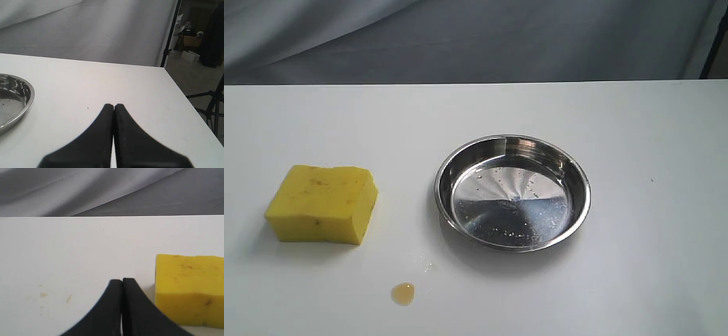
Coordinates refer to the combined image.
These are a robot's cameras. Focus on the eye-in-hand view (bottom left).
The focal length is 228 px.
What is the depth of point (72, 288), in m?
0.417
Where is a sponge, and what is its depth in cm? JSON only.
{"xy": [200, 289], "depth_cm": 30.8}
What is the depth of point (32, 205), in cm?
115.9
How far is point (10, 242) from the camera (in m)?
0.577
